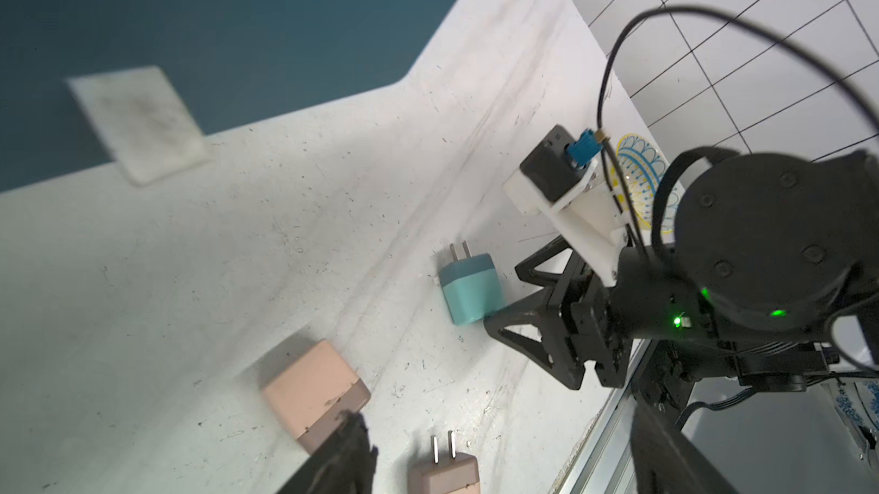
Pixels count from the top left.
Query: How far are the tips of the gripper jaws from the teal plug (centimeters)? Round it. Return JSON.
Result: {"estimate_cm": 19}
